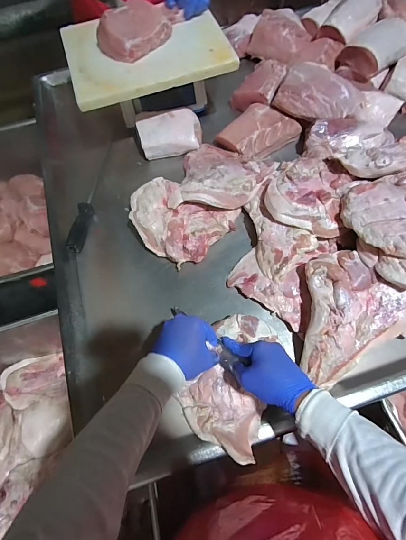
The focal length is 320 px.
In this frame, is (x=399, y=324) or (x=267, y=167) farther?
(x=267, y=167)

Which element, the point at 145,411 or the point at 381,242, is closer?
the point at 145,411

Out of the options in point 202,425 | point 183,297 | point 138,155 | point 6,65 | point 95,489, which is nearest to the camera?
point 95,489

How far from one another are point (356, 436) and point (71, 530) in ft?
1.01

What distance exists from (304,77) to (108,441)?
85.1 centimetres

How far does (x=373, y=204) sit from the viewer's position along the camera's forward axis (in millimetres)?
572

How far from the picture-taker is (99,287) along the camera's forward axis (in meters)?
0.69

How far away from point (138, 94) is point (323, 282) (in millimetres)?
559

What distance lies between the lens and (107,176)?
840 millimetres

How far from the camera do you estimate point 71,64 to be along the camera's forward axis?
0.74m

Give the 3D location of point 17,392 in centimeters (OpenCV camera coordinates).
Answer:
(-55.9, 37.1, 96.9)

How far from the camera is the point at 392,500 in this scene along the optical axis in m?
0.32

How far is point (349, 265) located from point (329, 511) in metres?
0.38

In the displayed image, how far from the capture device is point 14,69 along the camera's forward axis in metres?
1.93

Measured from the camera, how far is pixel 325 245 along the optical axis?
0.65 metres

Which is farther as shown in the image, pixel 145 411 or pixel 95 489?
pixel 145 411

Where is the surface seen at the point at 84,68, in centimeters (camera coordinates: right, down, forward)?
(-27.6, -47.0, 74.1)

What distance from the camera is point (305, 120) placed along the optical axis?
2.604 feet

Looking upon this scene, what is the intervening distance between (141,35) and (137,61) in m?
0.05

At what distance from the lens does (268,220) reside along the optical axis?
0.67 meters

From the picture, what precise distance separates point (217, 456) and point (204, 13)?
984 mm

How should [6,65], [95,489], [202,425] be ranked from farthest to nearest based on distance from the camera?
[6,65] > [202,425] > [95,489]

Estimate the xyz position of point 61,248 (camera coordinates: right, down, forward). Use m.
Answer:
(-0.320, -0.050, 0.722)
